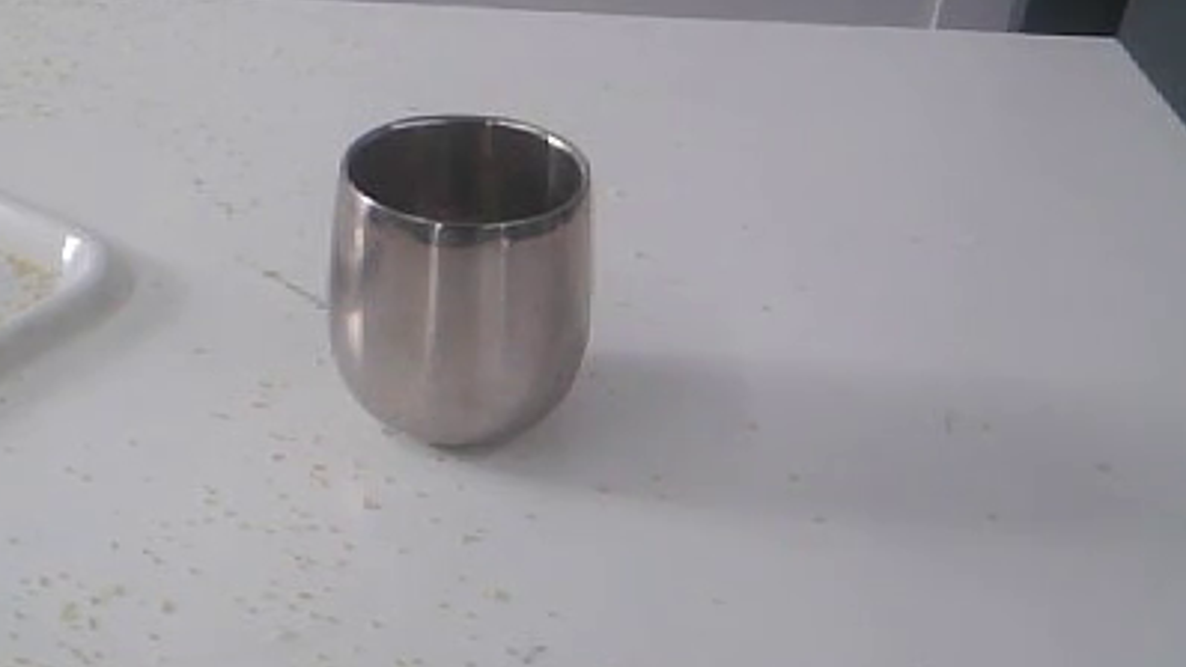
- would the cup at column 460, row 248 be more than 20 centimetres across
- No.
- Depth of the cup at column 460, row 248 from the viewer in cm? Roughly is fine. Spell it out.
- Forty centimetres.
